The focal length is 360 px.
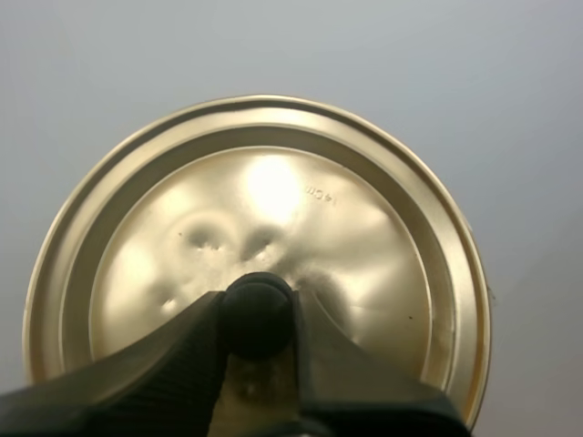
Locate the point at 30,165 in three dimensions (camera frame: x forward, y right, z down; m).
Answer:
(0.338, -0.258, -0.051)

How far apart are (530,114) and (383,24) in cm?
19.8

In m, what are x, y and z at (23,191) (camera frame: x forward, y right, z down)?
(0.339, -0.266, -0.025)

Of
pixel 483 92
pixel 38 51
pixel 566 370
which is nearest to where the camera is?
pixel 38 51

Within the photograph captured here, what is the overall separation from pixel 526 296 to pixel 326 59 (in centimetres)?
37.5

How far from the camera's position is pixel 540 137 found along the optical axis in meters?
0.41

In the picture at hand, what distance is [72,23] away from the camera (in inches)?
13.37

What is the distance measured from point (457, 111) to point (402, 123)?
0.07 metres

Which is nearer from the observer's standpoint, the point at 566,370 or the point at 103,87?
the point at 103,87

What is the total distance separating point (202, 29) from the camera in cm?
35.5

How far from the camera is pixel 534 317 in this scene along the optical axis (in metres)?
0.45

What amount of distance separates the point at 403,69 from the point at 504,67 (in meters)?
0.12

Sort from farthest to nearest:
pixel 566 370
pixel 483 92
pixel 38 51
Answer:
pixel 566 370 → pixel 483 92 → pixel 38 51

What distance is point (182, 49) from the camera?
0.35 metres

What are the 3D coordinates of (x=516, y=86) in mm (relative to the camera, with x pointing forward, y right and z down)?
(396, 247, -148)

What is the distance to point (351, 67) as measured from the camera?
0.37 meters

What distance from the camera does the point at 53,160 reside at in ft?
1.12

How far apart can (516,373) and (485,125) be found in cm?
32.8

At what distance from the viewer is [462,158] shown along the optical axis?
0.39 m

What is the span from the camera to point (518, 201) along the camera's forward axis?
0.41 m

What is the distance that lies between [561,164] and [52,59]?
0.56 m

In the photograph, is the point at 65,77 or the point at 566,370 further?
the point at 566,370
